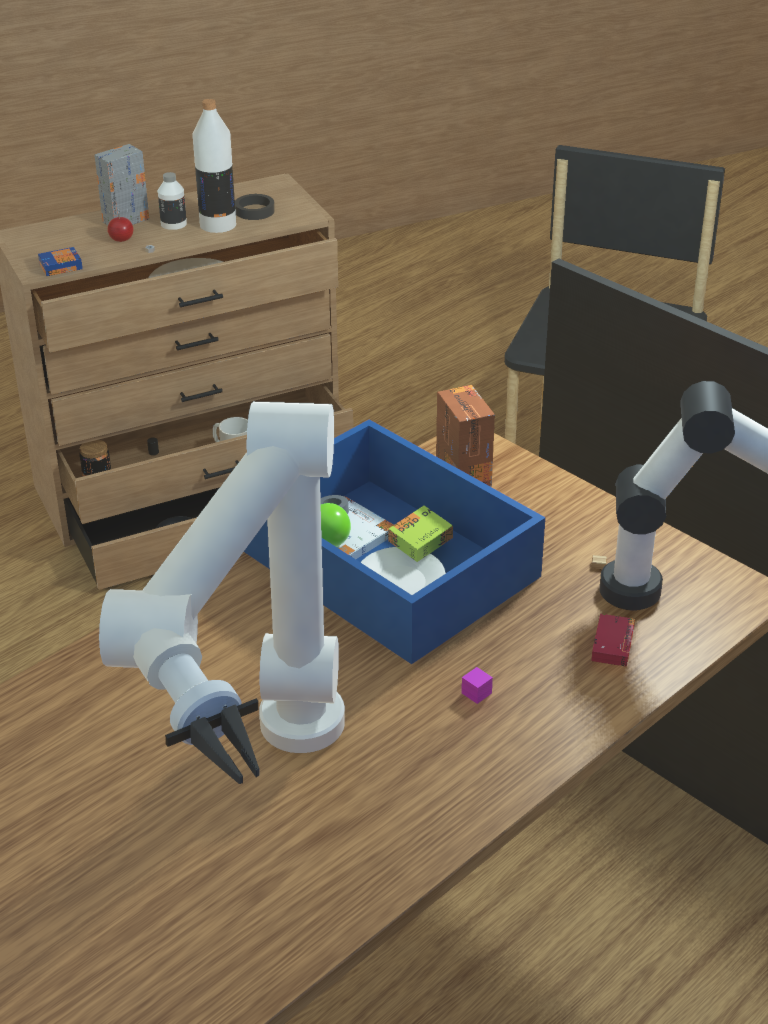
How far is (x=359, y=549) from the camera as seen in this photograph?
101.13 inches

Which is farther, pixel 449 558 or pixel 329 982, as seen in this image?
pixel 449 558

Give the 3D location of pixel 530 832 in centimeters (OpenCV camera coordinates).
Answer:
(30.1, 65.9, 321.3)

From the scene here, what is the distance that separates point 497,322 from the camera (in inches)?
193.06

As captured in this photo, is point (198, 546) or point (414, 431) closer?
point (198, 546)

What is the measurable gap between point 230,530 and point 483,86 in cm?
371.2

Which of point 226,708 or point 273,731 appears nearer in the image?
point 226,708

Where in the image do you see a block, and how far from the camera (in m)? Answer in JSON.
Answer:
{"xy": [477, 685], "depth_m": 2.285}

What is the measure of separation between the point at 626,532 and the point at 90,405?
69.75 inches

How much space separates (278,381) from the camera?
3982mm

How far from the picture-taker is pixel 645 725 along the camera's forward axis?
7.495 feet

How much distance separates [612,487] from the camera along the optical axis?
3.062 meters

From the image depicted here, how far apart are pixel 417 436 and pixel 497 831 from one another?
237.7 cm

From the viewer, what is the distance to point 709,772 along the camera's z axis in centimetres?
321.8

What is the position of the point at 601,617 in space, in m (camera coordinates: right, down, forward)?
(0.337, 0.164, 2.424)

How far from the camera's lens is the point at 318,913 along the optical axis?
6.538ft

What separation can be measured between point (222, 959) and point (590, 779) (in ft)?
5.036

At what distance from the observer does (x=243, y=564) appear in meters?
2.568
